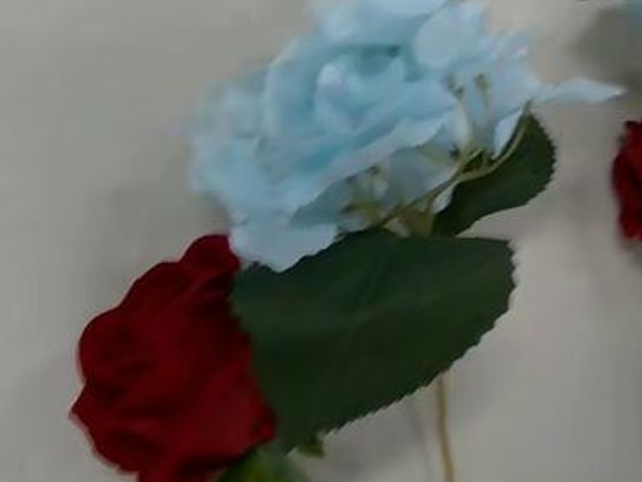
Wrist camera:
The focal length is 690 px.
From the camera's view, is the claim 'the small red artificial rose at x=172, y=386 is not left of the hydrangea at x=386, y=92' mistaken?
yes
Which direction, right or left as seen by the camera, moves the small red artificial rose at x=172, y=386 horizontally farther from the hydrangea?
left
